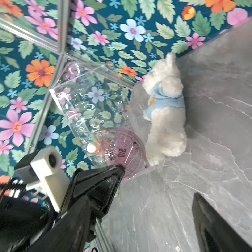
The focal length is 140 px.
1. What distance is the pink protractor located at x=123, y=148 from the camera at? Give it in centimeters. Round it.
Approx. 22 cm.
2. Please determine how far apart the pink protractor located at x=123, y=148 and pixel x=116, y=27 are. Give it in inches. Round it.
Approx. 17 in.
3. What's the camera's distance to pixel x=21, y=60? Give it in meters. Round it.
Approx. 0.66 m.
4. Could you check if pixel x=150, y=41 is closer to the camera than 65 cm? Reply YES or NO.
YES.
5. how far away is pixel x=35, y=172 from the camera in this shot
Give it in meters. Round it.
Approx. 0.20 m.
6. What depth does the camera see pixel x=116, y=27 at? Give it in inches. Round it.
Approx. 19 in.
